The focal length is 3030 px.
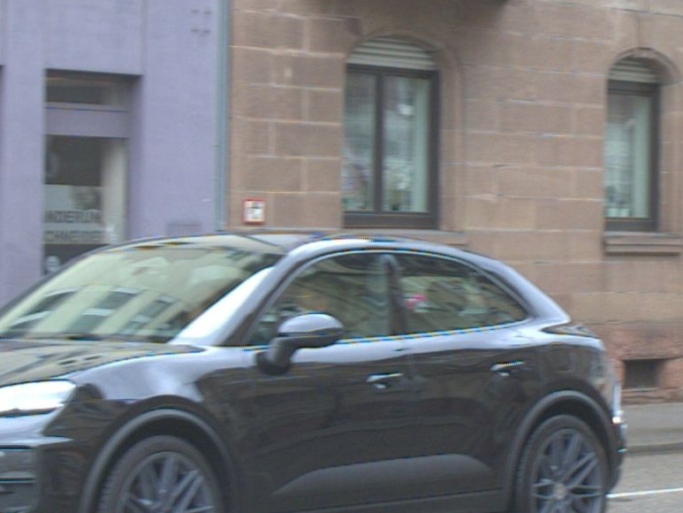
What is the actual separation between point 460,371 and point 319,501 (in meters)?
1.06

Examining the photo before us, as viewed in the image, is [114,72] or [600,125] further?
[600,125]

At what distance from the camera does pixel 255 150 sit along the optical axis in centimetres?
2525

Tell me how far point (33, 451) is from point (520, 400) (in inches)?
115

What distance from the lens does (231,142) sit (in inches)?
974

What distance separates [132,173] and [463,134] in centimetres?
424

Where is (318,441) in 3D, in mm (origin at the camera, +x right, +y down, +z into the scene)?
(-98, 799, 13167)

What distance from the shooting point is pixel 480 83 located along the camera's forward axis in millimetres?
27728

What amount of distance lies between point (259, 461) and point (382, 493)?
2.26 feet

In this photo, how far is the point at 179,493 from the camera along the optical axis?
12440mm

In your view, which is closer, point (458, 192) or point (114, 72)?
point (114, 72)

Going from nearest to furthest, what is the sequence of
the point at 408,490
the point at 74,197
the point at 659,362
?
the point at 408,490 < the point at 74,197 < the point at 659,362

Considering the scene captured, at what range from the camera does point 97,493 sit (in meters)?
12.0

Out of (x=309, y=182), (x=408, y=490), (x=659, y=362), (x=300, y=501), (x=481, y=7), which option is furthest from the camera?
(x=659, y=362)

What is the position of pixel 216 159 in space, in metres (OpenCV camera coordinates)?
(-1.02, -0.79, 24.62)

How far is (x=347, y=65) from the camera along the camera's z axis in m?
26.1

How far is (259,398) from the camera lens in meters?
12.8

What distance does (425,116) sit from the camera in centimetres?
2793

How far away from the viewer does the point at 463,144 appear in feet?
91.2

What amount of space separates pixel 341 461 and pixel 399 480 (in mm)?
504

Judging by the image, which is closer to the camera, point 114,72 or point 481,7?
point 114,72

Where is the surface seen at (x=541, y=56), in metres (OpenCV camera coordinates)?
(1.86, -1.85, 28.37)

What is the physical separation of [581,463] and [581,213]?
46.7 ft
